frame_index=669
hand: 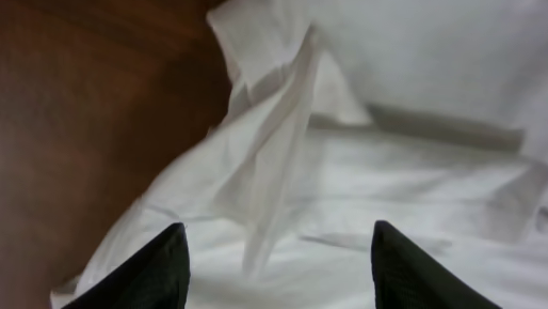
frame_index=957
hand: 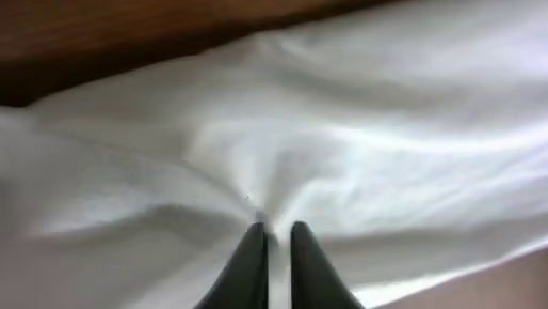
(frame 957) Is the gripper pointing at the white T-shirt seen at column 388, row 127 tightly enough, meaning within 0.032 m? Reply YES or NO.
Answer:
NO
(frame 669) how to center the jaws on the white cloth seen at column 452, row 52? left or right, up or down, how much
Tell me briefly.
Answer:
0.093 m right and 0.021 m up.
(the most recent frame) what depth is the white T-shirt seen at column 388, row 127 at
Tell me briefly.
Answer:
0.142 m.
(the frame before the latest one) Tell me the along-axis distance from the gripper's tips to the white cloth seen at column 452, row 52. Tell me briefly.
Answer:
0.114 m from the fingertips.
